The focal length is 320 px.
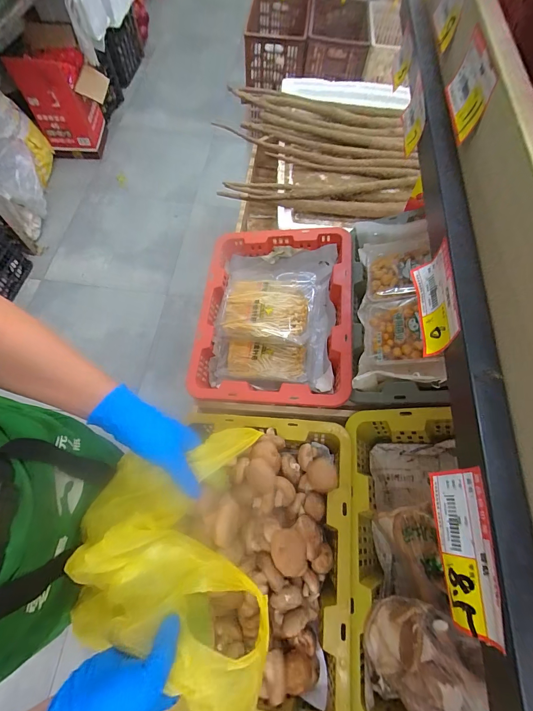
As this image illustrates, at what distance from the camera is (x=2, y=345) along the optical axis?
0.999 feet

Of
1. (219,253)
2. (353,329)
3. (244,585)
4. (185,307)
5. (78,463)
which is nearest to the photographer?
(244,585)

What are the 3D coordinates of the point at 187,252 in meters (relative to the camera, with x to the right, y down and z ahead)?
(-0.384, -0.499, 1.568)

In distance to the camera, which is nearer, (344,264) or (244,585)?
(244,585)

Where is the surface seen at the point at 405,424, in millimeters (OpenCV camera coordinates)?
(209, 105, 478)

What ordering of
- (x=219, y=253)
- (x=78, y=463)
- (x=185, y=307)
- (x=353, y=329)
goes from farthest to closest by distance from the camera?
(x=185, y=307), (x=219, y=253), (x=353, y=329), (x=78, y=463)

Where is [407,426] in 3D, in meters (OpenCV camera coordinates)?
(0.211, 0.108, 0.477)

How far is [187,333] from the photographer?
1.418 metres

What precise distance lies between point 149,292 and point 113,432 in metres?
1.203

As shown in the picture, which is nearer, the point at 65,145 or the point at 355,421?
the point at 355,421

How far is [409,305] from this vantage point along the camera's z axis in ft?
1.826

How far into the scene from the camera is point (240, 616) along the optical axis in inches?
15.07

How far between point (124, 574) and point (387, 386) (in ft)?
1.436

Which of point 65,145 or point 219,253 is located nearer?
point 219,253

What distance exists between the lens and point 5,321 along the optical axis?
0.305 m

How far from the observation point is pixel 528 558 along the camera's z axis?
165mm

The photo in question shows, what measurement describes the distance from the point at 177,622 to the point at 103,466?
0.919 ft

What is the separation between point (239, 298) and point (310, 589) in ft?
1.612

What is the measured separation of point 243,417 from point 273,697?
339 mm

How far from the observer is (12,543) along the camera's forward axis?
299 millimetres

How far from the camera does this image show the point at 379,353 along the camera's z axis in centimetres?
54.8

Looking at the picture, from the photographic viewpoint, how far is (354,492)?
0.460 metres

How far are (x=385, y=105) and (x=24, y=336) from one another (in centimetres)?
120.0
